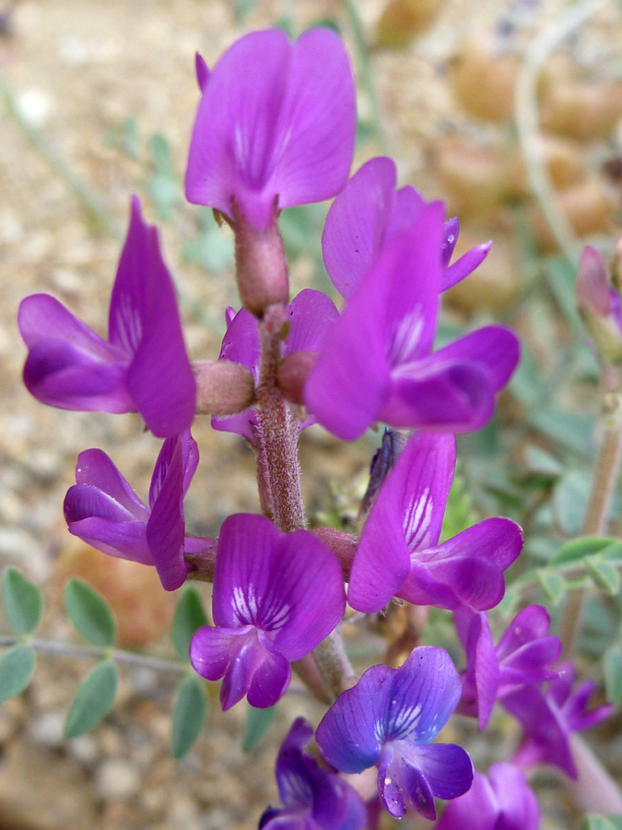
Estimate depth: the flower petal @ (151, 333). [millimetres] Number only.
95
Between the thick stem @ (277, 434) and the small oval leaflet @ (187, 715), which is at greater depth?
small oval leaflet
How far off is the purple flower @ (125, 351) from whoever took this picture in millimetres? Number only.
101
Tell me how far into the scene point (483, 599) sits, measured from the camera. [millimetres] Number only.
107
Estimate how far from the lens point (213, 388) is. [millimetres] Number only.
99
